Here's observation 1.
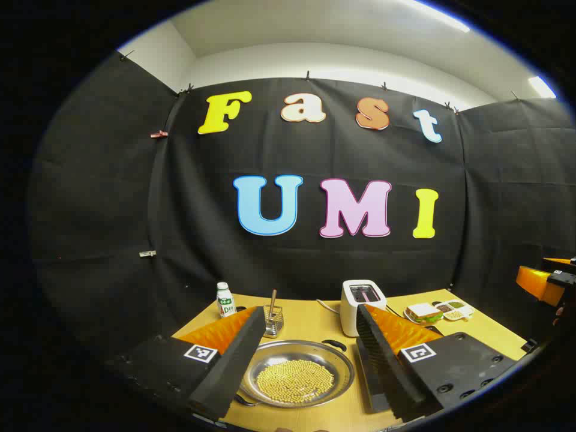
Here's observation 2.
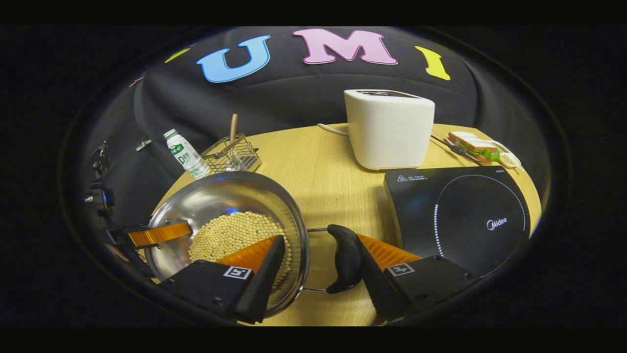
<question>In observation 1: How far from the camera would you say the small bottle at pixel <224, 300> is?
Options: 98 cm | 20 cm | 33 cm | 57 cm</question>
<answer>57 cm</answer>
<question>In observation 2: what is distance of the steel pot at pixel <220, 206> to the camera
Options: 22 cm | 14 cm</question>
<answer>22 cm</answer>
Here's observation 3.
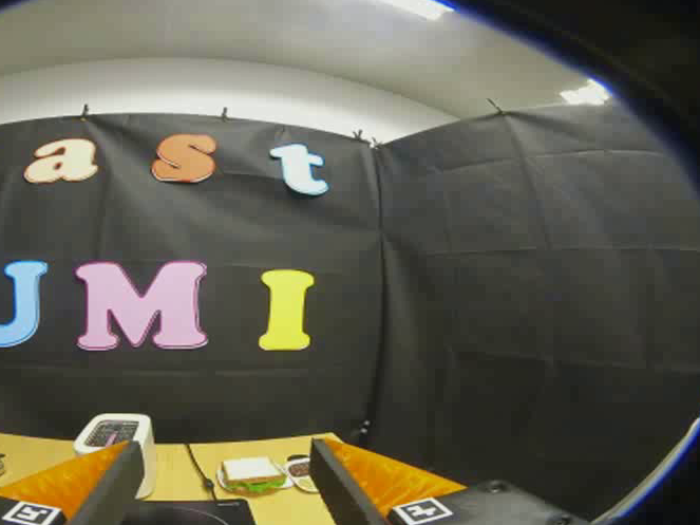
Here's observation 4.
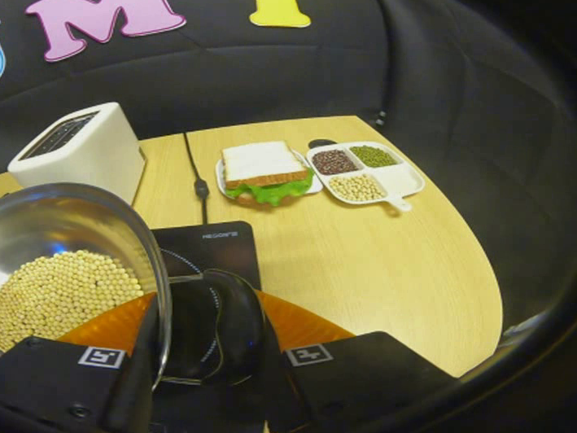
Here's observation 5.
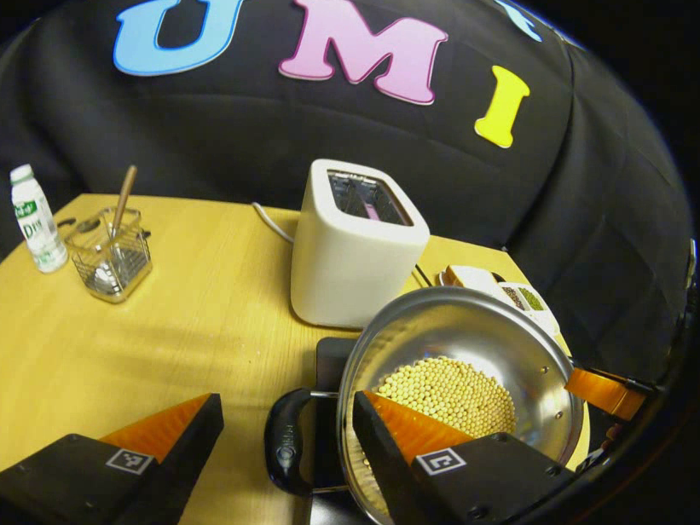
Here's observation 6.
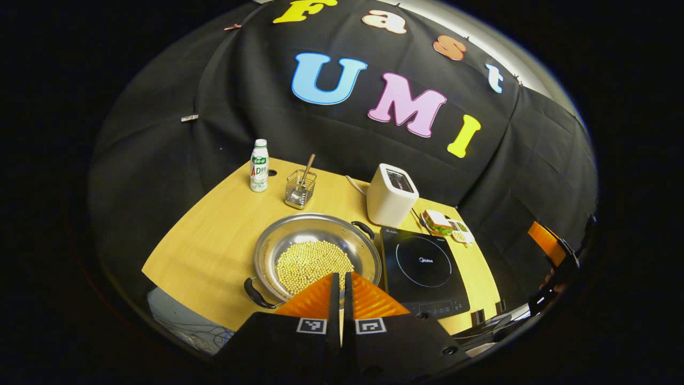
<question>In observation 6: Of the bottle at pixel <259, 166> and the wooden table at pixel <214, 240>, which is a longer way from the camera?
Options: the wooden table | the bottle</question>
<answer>the bottle</answer>
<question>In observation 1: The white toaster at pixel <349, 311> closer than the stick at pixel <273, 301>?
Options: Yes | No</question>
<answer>Yes</answer>
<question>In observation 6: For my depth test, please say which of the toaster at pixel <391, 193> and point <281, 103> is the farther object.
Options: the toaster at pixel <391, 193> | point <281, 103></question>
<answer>point <281, 103></answer>
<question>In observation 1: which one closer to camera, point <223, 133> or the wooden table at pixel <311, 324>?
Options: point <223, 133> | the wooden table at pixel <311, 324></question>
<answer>the wooden table at pixel <311, 324></answer>
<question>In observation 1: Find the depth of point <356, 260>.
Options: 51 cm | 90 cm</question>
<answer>90 cm</answer>
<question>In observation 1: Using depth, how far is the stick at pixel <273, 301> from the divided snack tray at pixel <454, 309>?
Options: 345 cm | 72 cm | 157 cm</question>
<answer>72 cm</answer>
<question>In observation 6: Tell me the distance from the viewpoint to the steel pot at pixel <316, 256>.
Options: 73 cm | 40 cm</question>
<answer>40 cm</answer>
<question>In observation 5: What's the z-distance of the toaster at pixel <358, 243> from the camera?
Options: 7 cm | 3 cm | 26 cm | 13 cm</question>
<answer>26 cm</answer>
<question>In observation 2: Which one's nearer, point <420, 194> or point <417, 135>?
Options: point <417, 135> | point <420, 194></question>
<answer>point <420, 194></answer>
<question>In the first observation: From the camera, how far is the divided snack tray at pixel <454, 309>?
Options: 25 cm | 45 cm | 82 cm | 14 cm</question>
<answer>45 cm</answer>
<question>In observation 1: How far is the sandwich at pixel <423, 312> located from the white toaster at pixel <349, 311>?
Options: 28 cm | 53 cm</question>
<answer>28 cm</answer>
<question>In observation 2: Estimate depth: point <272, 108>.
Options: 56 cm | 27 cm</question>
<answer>56 cm</answer>
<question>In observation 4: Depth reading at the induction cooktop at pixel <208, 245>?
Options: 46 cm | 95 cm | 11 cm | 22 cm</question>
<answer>22 cm</answer>
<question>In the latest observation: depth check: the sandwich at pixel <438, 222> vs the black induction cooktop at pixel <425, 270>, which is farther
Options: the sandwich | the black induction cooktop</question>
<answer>the sandwich</answer>
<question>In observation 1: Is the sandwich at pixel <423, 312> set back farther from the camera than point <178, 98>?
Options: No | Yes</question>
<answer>No</answer>
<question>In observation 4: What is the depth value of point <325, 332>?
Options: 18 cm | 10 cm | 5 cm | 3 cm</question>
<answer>10 cm</answer>
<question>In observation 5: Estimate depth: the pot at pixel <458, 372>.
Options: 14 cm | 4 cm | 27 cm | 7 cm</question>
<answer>27 cm</answer>
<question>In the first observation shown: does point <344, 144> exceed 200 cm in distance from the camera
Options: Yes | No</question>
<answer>No</answer>
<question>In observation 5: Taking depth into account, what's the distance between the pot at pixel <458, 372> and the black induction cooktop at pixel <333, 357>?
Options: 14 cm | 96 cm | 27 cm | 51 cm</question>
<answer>14 cm</answer>
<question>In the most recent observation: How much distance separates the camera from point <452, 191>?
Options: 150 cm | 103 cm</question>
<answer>103 cm</answer>
